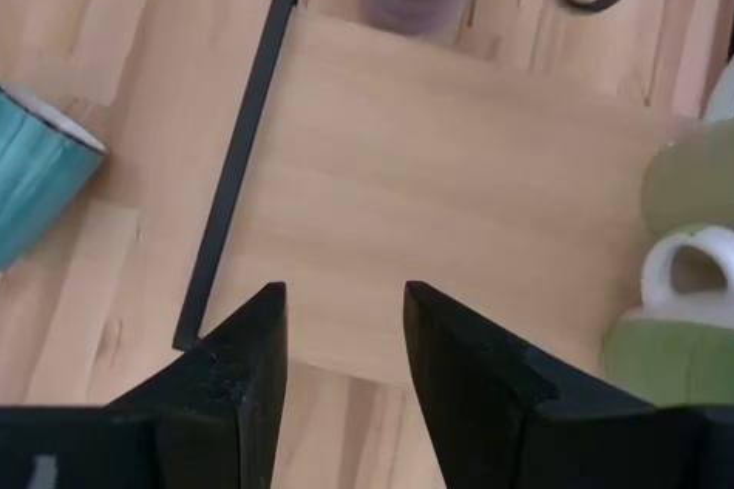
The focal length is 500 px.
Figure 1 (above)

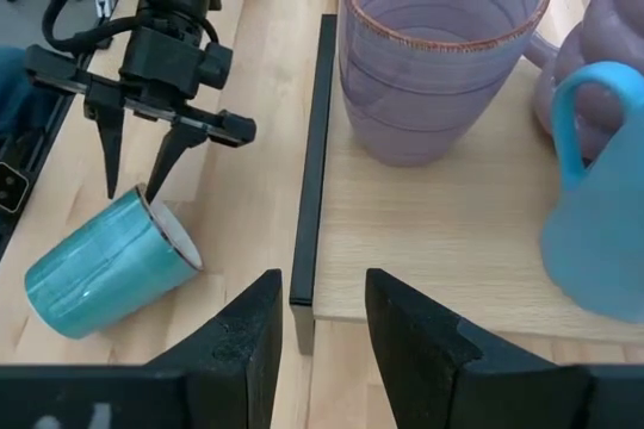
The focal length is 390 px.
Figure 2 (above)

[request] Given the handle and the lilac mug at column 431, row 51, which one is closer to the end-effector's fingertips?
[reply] The lilac mug
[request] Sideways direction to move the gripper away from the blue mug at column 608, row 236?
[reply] Left
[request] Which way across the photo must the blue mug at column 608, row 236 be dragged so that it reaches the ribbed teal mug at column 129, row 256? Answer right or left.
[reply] Left
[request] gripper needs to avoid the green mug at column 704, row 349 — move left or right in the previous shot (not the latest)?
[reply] Left
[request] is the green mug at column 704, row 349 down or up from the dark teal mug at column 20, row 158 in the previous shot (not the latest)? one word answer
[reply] Down
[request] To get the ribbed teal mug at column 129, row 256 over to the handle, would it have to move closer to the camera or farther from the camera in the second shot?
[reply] Closer
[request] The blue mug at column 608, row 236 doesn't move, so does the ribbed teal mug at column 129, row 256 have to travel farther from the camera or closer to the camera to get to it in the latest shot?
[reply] Closer
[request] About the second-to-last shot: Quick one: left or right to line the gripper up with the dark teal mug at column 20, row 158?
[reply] Left
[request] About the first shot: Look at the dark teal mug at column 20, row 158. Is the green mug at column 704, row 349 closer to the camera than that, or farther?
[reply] Closer
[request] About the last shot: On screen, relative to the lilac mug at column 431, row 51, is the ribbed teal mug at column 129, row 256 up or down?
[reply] Down
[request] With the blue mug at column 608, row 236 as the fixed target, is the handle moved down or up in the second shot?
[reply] Down
